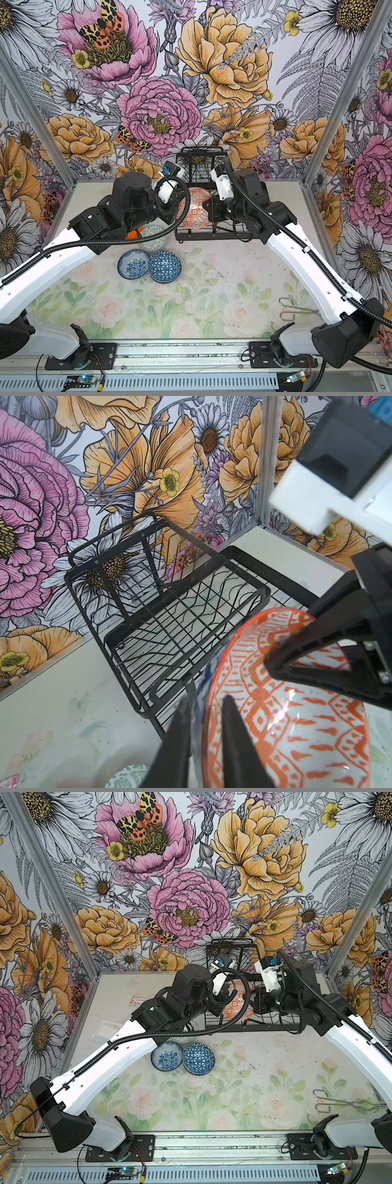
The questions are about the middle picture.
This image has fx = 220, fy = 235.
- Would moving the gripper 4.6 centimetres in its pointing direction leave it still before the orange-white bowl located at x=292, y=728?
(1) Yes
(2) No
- (2)
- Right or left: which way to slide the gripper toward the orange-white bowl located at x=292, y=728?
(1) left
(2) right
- (2)
